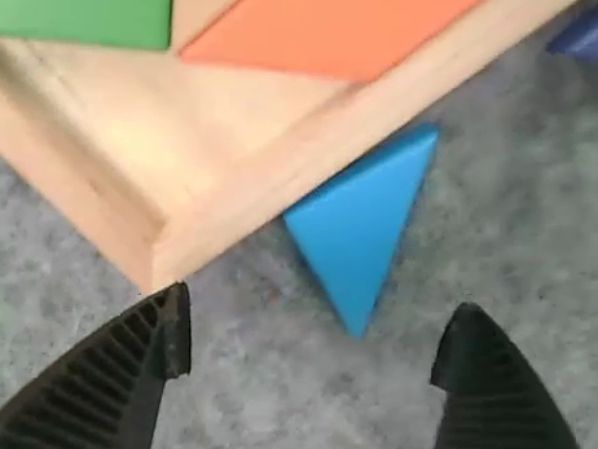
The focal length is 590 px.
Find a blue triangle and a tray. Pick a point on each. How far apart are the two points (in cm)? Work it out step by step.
Blue triangle: at (360, 219), depth ≈ 12.5 cm
Tray: at (238, 179), depth ≈ 12.5 cm
Offset across the image ≈ 2.7 cm
Depth offset = 12.5 − 12.5 = 0.0 cm
Distance = √(offset across the image² + depth offset²) = √(2.7² + 0.0²) = 2.7 cm
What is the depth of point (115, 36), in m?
0.107
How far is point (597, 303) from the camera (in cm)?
14.5
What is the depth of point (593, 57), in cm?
11.3
